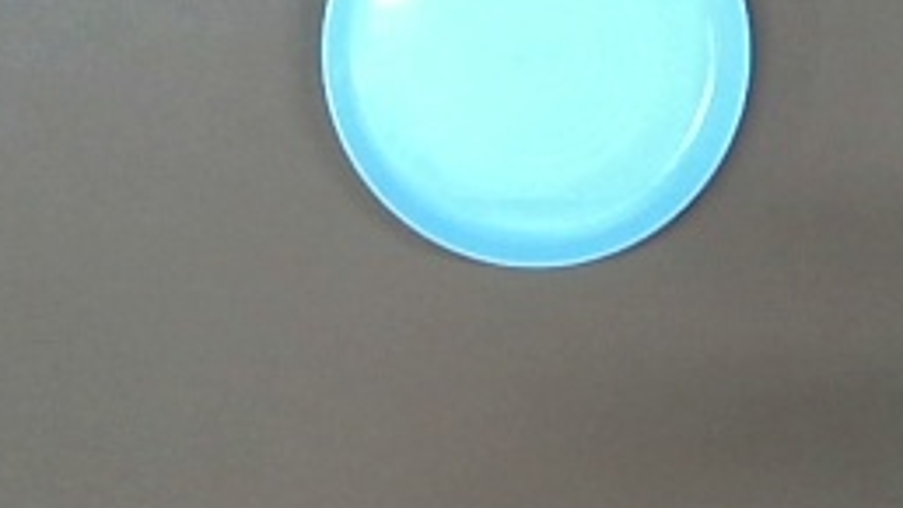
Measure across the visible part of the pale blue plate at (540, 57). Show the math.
Real size ≈ 18.8 cm
Edges: (323, 52), (754, 52)
Apparent size = 754 - 323 = 431 px
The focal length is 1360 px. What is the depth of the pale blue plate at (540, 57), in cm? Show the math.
Depth = focal length × real size / apparent size = 1360 × 18.8 / 431 = 59.3 cm
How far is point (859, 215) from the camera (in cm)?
62.4
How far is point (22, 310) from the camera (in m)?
0.61
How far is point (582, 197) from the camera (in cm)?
61.1
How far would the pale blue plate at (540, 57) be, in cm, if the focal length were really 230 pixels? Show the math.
Depth = focal length × real size / apparent size = 230 × 18.8 / 431 = 10.0 cm
